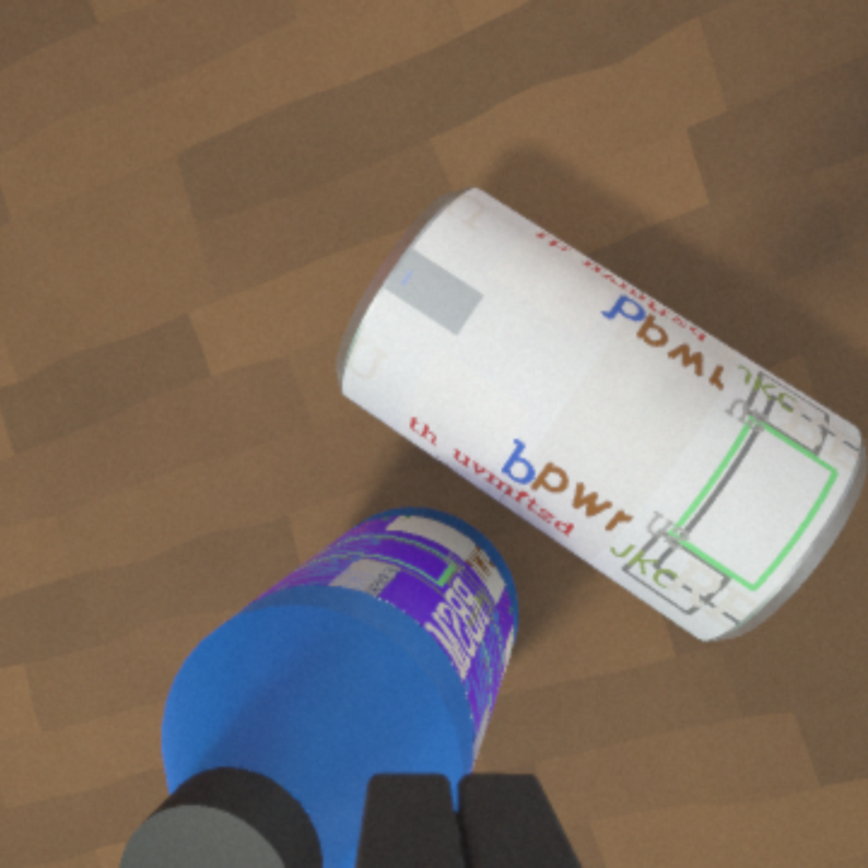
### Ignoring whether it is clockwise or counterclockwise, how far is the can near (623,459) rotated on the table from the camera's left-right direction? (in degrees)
33°

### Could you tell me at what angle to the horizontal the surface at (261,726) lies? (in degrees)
58°

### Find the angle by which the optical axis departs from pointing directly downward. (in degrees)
13°

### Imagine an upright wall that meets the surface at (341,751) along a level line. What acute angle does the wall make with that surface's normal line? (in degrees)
58°

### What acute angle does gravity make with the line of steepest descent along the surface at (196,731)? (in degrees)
32°

